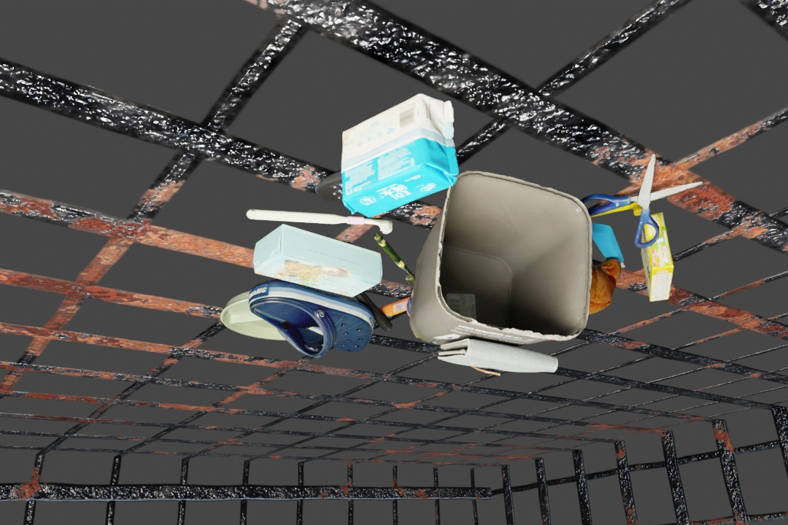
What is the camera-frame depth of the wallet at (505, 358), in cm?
88.7
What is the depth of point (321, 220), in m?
0.88
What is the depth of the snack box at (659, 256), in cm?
100.5
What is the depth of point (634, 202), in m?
0.88
